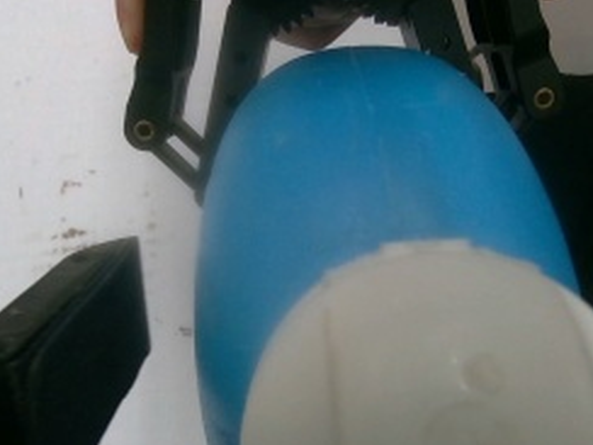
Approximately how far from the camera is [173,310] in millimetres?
356

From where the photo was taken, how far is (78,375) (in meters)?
0.075

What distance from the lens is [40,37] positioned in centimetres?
38.2

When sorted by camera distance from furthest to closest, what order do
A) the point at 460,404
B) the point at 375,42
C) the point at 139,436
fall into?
1. the point at 375,42
2. the point at 139,436
3. the point at 460,404

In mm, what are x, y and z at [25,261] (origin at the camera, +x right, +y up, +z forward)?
(-184, -27, 364)

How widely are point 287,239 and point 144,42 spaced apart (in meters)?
0.072

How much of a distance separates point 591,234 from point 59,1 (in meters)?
0.454

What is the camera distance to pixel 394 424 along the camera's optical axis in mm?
62

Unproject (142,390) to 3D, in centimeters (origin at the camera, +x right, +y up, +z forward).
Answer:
(-10.2, -11.1, 35.0)

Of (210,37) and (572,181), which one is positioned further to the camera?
(572,181)

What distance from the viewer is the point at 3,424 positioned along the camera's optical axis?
6.3 centimetres

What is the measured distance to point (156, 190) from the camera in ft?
1.201

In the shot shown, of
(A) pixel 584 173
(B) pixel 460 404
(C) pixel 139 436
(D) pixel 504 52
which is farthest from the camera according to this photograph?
(A) pixel 584 173

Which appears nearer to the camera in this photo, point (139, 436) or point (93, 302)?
point (93, 302)

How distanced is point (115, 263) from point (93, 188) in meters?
0.302

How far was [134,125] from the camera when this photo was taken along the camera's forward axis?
12.8 centimetres

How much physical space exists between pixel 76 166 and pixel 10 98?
7.0cm

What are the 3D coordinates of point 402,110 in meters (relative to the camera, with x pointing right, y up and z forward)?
(0.019, 0.020, 0.093)

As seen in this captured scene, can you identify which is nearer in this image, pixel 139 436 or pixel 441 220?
pixel 441 220

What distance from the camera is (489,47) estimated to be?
132mm

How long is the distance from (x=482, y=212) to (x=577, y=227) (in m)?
0.418

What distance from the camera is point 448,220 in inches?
2.98

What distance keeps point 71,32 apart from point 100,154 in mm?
92
